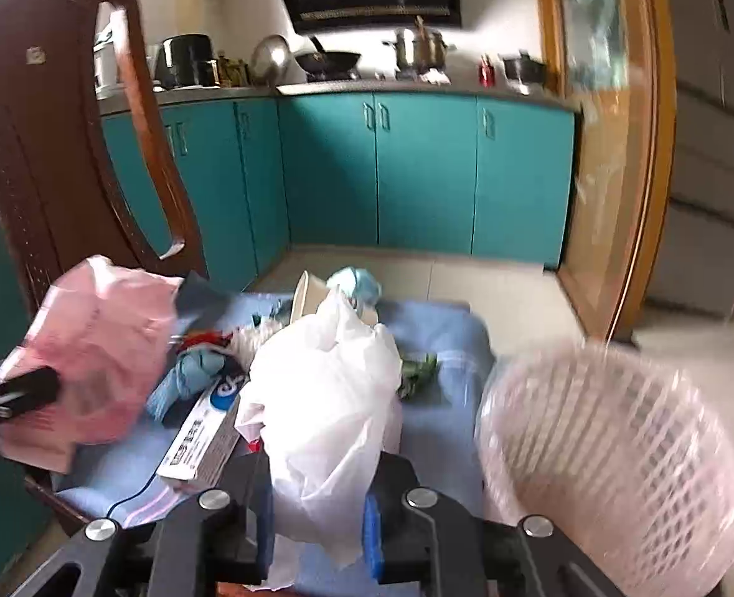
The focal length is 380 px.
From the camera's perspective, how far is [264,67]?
156.2cm

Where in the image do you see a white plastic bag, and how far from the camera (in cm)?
[325, 398], 11.0 cm

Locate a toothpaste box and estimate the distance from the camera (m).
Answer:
(207, 435), 0.289 m

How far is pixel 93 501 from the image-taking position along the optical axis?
224 millimetres

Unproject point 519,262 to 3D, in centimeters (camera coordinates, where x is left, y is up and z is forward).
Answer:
(-69.1, 16.9, 163.9)

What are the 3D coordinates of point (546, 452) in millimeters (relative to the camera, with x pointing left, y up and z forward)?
(-217, -173, 391)

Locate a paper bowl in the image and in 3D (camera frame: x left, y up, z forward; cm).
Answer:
(309, 295), at (5.8, 0.3, 38.6)

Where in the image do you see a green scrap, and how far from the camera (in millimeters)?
[419,371], 369 millimeters

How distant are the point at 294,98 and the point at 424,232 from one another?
0.808 metres

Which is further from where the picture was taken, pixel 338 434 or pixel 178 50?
pixel 178 50

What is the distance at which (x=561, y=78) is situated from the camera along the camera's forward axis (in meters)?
1.456

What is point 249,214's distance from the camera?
4.495 ft

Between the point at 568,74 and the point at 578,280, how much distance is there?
0.972 m

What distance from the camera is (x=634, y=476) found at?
1.091 ft

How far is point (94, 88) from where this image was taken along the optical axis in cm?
32.9

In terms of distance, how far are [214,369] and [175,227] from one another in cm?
27.3

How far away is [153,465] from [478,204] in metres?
1.536

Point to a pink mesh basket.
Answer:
(623, 467)

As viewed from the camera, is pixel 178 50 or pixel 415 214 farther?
pixel 415 214

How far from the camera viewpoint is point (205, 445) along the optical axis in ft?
0.913

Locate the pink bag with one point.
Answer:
[100,361]

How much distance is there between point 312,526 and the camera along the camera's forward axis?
9.4 cm

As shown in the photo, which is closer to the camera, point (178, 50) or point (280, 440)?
point (280, 440)
